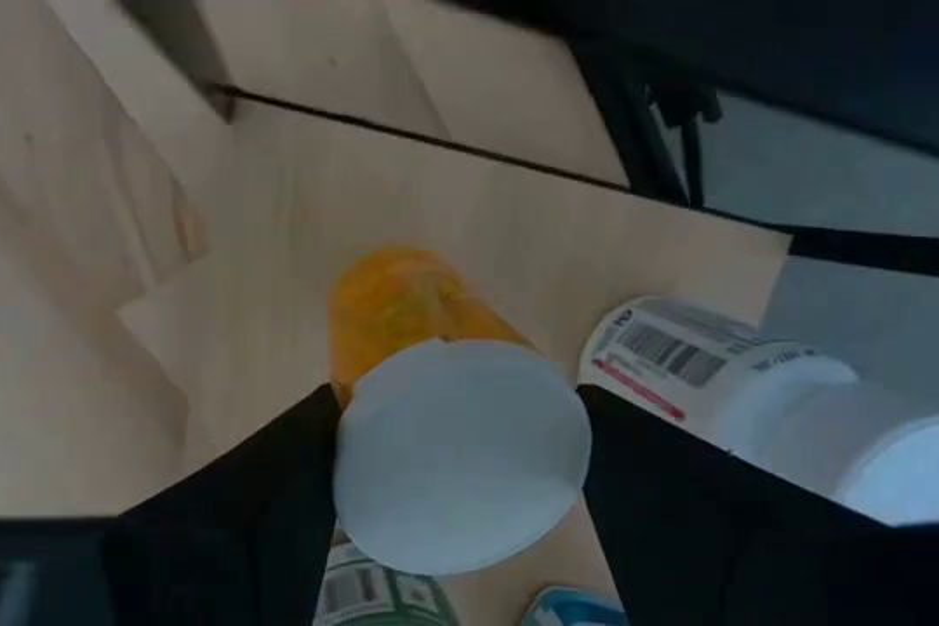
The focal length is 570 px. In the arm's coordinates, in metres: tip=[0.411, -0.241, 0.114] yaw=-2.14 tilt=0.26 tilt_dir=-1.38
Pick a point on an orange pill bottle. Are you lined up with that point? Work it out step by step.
Orange pill bottle: pixel (407, 317)
Spot straight below the gripper: (466, 416)
Gap right in the image ≈ -0.010 m
Gap up in the image ≈ 0.020 m
Image right, in the arm's axes = (cos(yaw), sin(yaw)) = (cos(-2.14), sin(-2.14)) = (-0.539, -0.842)
Image up, in the arm's axes = (-sin(yaw), cos(yaw)) = (0.842, -0.539)
Move = gap right × image right + gap up × image up = -0.010 × (-0.539, -0.842) + 0.020 × (0.842, -0.539) = (0.022, -0.002) m
Goal = tip + move = (0.411, -0.241) + (0.022, -0.002) = (0.433, -0.243) m
Length of the move = √(0.022² + (-0.002)²) = 0.022 m
Lined up (within 0.02 m)? 0.022 ≥ 0.02, so no
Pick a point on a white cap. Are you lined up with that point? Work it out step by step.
White cap: pixel (461, 456)
Spot straight below the gripper: (466, 416)
Gap right in the image ≈ -0.006 m
Gap up in the image ≈ 0.001 m
Image right, in the arm's axes = (cos(yaw), sin(yaw)) = (cos(-2.14), sin(-2.14)) = (-0.539, -0.842)
Image up, in the arm's axes = (-sin(yaw), cos(yaw)) = (0.842, -0.539)
Move = gap right × image right + gap up × image up = -0.006 × (-0.539, -0.842) + 0.001 × (0.842, -0.539) = (0.004, 0.005) m
Goal = tip + move = (0.411, -0.241) + (0.004, 0.005) = (0.415, -0.236) m
Length of the move = √(0.004² + 0.005²) = 0.006 m
Lined up (within 0.02 m)? 0.006 < 0.02, so yes
